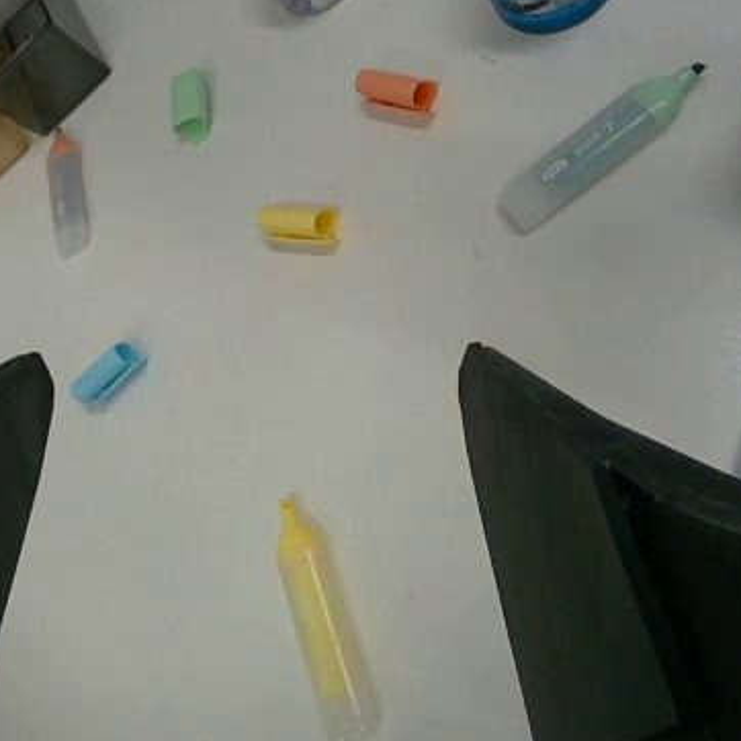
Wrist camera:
Side to side, the width of the green pen at pixel (x=596, y=148) is about 0.024 metres.
Measured along its longest side, the green pen at pixel (x=596, y=148) is about 0.105 metres.
The direct distance between the yellow eraser at pixel (x=299, y=222) and the yellow pen at pixel (x=320, y=615) works out to 0.188 metres.
Relative to the camera, the green pen at pixel (x=596, y=148) sits at a depth of 0.355 metres.
Of the white table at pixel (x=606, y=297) and the orange eraser at pixel (x=396, y=91), the one sitting further away is the orange eraser.
Along the camera's viewing axis, the blue eraser at pixel (x=109, y=371) is 0.456 metres out.
Of the green eraser at pixel (x=191, y=103) and the yellow eraser at pixel (x=299, y=222), nearest the camera position is the yellow eraser.
The distance of the green pen at pixel (x=596, y=148) from the green eraser at pixel (x=191, y=103) is about 0.245 metres.
